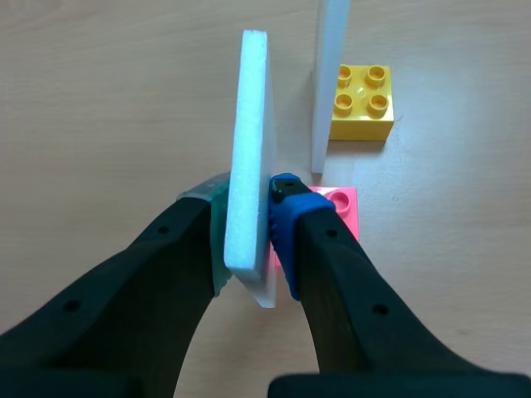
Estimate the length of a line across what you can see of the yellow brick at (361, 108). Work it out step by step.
Actual size ≈ 3.6 cm
Edge pixels: (361, 140), (363, 65)
Size in pixels = sqrt((363 - 361)^2 + (140 - 65)^2) = 75 px
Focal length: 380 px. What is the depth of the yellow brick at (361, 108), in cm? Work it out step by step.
Distance from the camera = focal length * actual size / size in pixels = 380 * 3.6 / 75 = 18.2 cm
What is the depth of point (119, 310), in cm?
6.6
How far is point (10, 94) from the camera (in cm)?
22.6
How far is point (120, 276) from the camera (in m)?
0.07
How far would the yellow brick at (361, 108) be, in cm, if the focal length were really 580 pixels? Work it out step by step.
Distance from the camera = focal length * actual size / size in pixels = 580 * 3.6 / 75 = 27.8 cm
